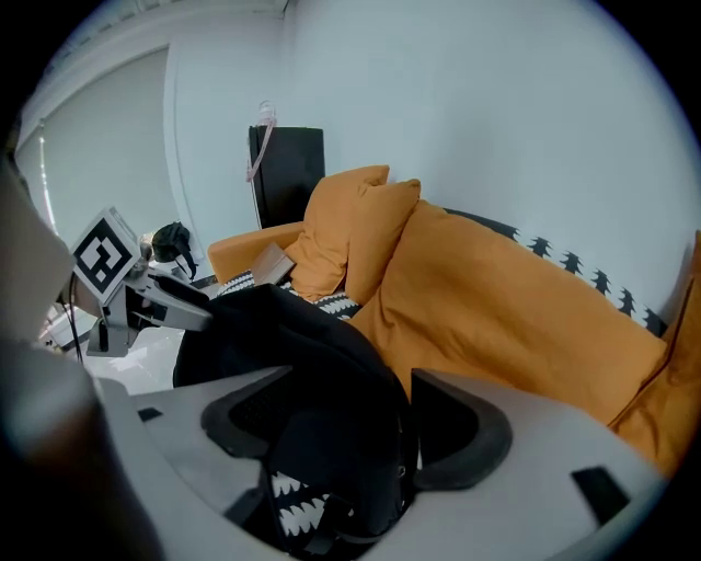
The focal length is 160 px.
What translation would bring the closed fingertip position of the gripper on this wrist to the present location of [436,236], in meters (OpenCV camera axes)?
(0.152, -0.136, 0.147)

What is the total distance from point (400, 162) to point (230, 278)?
2.698ft

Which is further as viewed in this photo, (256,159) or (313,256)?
(256,159)

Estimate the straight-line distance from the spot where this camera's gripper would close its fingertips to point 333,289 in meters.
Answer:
0.418

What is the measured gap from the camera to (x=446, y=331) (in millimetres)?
203

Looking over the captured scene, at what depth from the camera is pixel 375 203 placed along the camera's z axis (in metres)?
0.379

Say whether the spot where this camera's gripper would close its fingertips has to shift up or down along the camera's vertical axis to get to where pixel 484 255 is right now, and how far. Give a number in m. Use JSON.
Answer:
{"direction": "up", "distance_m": 0.094}

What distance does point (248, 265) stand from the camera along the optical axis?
26.79 inches

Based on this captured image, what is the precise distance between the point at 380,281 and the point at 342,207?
0.873ft

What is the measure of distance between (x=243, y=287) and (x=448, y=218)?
0.686 m

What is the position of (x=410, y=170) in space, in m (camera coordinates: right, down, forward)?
(0.177, -0.339, 0.413)

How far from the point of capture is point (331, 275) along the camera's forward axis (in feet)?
1.672

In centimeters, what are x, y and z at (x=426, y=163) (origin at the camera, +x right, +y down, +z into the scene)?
(20.6, -32.8, 36.3)

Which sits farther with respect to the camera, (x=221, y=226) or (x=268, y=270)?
(x=221, y=226)

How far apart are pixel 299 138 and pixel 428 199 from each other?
761mm

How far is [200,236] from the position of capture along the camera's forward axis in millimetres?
1076

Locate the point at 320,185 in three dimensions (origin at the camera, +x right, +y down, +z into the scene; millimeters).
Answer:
(-123, -413, 616)

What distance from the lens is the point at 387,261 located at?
0.380m

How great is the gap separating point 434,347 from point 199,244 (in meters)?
1.715

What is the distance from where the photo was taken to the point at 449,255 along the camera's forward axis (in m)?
0.225

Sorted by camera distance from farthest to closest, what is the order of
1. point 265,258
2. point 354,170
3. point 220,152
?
point 220,152 → point 265,258 → point 354,170

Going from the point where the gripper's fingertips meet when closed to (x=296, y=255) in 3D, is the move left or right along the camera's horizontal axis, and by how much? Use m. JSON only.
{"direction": "left", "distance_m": 0.189}

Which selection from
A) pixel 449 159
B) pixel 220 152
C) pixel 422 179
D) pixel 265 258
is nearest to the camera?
pixel 449 159

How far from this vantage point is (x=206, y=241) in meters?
1.120

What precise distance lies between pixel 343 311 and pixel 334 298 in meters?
0.068

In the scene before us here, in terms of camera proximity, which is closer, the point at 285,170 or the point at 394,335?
the point at 394,335

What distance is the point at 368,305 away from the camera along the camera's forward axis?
1.190ft
